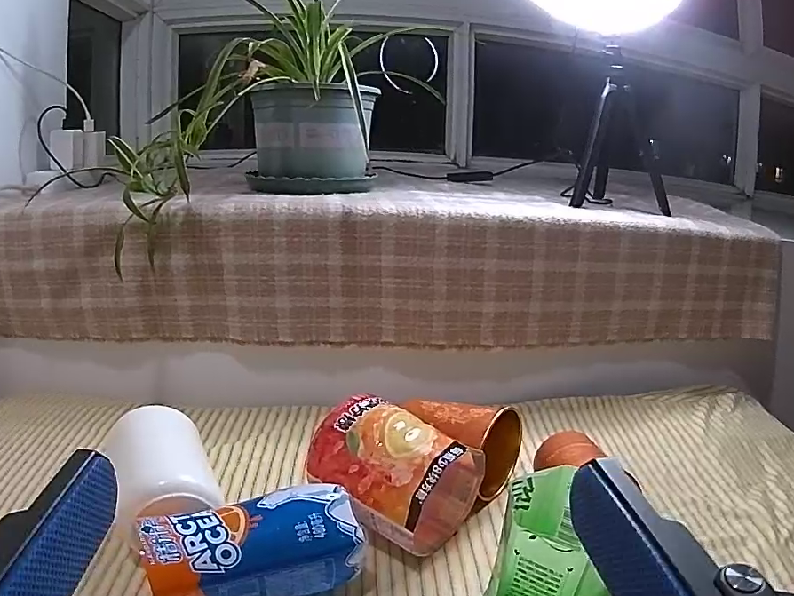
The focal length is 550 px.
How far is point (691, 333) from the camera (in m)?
0.524
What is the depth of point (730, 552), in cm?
29.3
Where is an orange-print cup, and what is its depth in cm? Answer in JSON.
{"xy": [502, 445], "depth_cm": 41.0}
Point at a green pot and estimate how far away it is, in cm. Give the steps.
Location: (304, 140)
Edges: (255, 131), (368, 131)
Size in the image = 368 - 255 = 113 px
Actual size ≈ 12.4 cm
Depth = focal length × actual size / size in the image = 550 × 12.4 / 113 = 60.4 cm
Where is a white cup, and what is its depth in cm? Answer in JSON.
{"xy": [156, 453], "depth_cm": 32.7}
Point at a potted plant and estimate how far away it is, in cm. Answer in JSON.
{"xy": [299, 75], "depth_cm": 54.2}
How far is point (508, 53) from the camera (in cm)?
114.6
